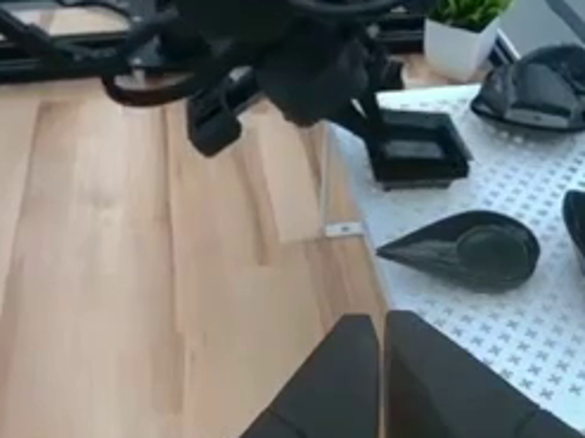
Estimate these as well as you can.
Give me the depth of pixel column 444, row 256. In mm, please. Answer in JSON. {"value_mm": 440}
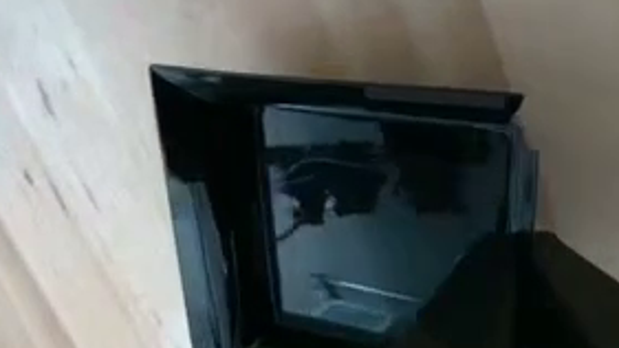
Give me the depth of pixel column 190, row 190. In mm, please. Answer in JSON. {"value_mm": 122}
